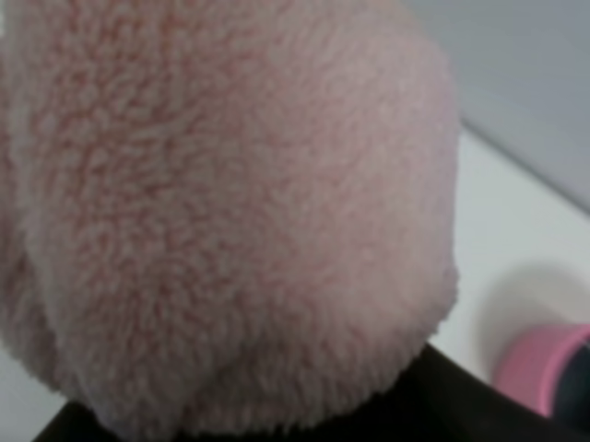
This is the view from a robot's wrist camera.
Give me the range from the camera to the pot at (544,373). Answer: around 29.9 centimetres
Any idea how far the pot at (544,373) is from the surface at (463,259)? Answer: around 7.3 centimetres
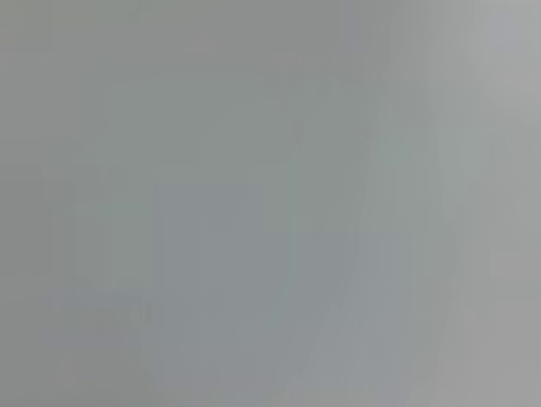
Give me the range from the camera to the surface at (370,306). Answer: around 36.9 centimetres
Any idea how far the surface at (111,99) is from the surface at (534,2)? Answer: around 18.2 centimetres
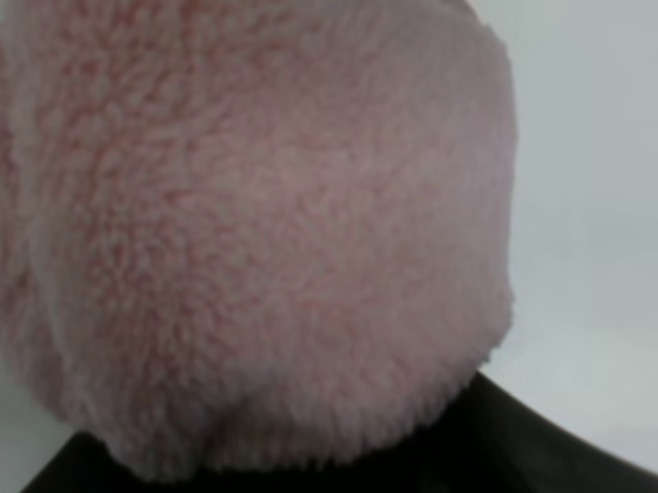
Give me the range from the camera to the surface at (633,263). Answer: around 15.8 centimetres
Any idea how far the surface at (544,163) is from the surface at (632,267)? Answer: around 3.4 centimetres
